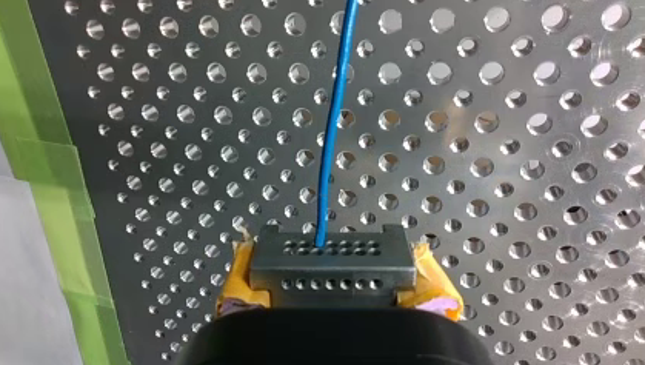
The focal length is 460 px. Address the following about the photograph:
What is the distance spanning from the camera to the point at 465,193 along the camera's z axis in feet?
0.685

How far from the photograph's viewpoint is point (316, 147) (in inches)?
8.62

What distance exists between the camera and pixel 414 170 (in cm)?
21.1

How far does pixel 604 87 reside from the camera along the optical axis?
0.177 meters

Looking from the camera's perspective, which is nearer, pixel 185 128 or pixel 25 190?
pixel 185 128

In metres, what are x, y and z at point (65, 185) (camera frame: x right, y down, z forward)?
(-0.150, 0.002, 0.271)

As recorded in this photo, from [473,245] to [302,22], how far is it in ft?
0.423

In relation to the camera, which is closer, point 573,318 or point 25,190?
point 573,318

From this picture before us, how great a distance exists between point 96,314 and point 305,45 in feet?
0.782

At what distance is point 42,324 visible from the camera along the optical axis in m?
0.340

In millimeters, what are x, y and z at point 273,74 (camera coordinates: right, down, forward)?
(-22, -48, 210)

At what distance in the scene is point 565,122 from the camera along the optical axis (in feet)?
0.609

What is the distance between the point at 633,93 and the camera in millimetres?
176

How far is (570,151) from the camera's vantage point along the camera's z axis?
0.190 m

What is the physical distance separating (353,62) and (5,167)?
221mm

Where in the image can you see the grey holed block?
[331,264]

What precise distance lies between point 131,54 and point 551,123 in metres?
0.190

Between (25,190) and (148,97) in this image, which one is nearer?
(148,97)
